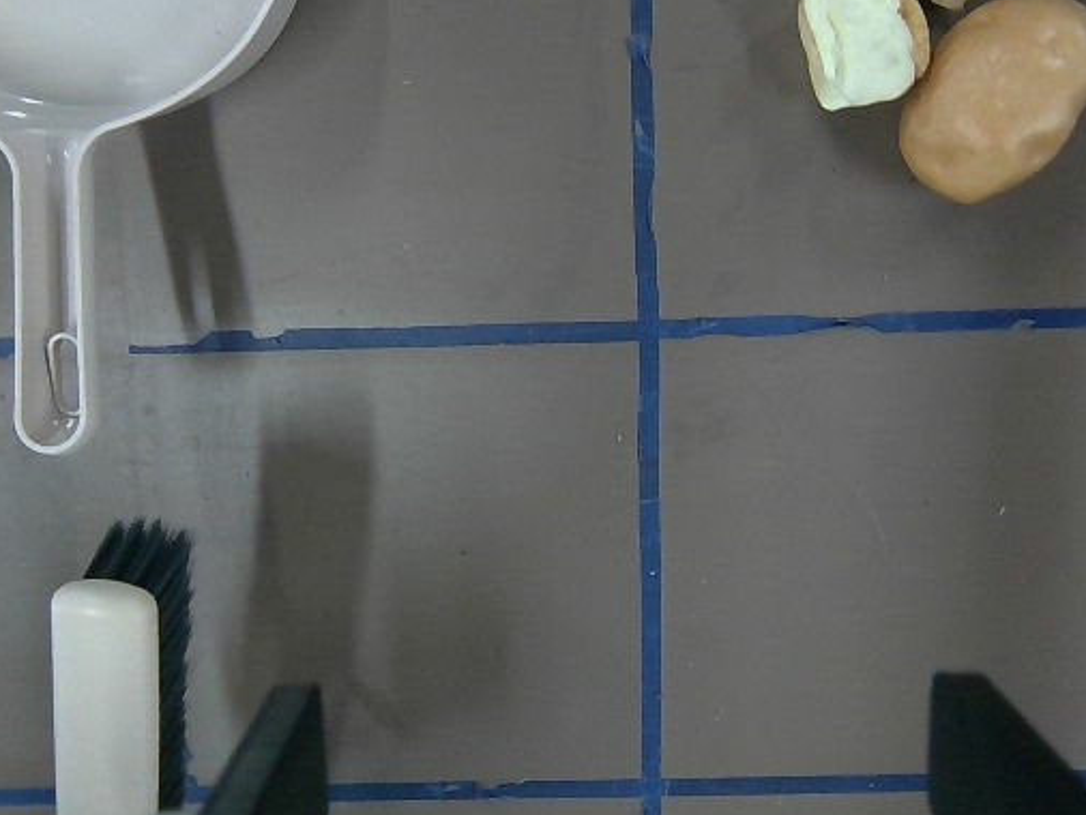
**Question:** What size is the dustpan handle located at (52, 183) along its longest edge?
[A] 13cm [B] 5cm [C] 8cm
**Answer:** A

